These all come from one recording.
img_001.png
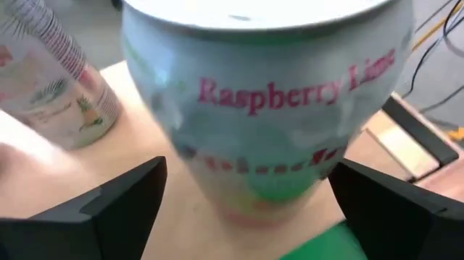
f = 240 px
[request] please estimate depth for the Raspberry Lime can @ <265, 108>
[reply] 4.8 centimeters
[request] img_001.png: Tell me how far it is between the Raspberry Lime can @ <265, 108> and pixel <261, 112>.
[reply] 0.1 centimeters
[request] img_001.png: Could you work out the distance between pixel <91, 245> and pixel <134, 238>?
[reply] 2.2 centimeters
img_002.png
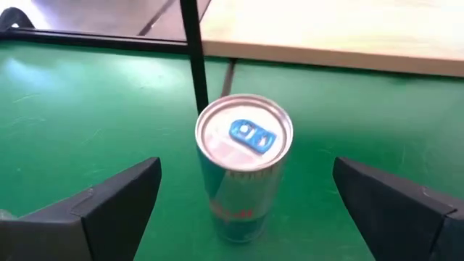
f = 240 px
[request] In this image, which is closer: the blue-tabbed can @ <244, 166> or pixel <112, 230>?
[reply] pixel <112, 230>
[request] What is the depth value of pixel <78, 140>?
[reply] 30.1 centimeters
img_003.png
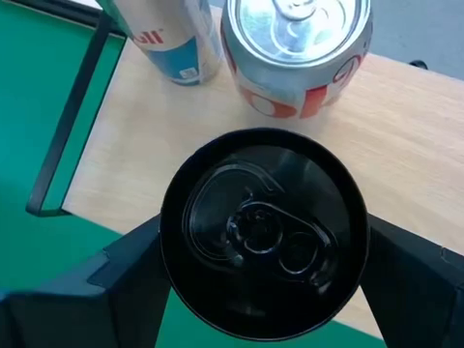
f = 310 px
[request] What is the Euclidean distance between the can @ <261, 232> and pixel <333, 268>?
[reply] 2.2 centimeters
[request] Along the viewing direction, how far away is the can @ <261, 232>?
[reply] 8.4 centimeters
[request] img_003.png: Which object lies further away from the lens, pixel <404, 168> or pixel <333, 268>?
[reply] pixel <404, 168>
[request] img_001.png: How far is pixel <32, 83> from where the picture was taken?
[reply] 11.8 centimeters
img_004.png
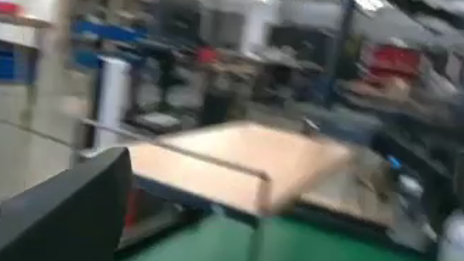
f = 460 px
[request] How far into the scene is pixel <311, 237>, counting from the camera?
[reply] 72.8 centimeters
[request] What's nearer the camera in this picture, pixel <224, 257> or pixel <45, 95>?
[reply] pixel <224, 257>
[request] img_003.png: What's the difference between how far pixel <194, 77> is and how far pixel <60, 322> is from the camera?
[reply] 18.3 centimeters
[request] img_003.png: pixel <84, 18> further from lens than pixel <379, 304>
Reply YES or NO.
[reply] YES
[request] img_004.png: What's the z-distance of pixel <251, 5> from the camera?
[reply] 473.2 centimeters
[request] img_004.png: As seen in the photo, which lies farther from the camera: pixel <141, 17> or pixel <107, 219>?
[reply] pixel <141, 17>
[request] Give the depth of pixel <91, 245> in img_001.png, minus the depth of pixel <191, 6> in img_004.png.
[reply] -481.3 centimeters
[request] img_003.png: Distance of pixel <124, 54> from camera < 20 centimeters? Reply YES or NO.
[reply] NO
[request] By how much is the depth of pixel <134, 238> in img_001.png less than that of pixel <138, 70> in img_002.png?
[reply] 30.8 centimeters
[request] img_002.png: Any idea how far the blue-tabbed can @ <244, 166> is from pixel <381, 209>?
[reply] 5.7 centimeters
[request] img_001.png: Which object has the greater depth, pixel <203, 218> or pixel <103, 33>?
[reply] pixel <103, 33>
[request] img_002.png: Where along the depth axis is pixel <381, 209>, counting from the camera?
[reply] 7.9 centimeters
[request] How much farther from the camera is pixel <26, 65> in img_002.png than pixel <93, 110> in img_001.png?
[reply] 24.7 centimeters
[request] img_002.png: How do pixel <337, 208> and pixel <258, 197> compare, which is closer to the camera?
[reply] pixel <258, 197>
